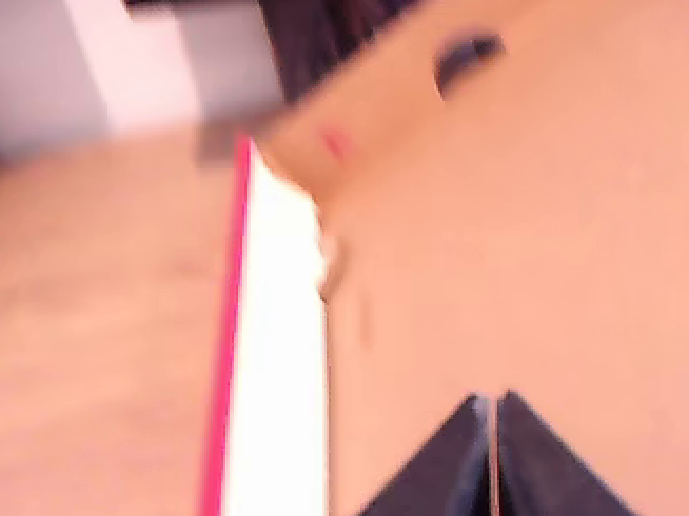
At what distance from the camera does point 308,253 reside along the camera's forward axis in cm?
41.2

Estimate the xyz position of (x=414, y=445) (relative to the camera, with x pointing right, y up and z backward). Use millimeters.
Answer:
(22, -58, -296)

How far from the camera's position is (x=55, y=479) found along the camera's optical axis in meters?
0.370

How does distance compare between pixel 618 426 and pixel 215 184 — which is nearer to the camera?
pixel 618 426

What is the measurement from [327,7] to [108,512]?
12.21 inches

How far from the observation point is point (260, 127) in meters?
0.587

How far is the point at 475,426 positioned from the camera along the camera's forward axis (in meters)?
0.119

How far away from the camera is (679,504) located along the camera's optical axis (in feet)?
0.682

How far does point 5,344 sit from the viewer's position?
1.459ft

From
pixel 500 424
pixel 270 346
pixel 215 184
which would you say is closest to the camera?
pixel 500 424

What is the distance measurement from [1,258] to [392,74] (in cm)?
22.0

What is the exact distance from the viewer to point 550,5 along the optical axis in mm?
412

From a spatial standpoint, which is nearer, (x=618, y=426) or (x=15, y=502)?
(x=618, y=426)

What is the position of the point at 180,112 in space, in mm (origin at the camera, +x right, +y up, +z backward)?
(-100, 90, -600)

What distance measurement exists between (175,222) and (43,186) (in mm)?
102

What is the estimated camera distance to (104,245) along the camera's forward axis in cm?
50.1

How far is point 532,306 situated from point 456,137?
0.127 metres

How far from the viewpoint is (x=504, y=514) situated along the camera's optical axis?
114 millimetres

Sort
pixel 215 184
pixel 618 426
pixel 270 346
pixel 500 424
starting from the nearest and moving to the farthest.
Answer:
pixel 500 424 → pixel 618 426 → pixel 270 346 → pixel 215 184

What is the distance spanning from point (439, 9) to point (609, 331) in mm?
222

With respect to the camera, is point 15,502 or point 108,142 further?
point 108,142

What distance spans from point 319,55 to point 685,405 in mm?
392

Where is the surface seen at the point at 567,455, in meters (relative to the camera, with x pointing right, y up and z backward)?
(0.026, -0.023, -0.109)
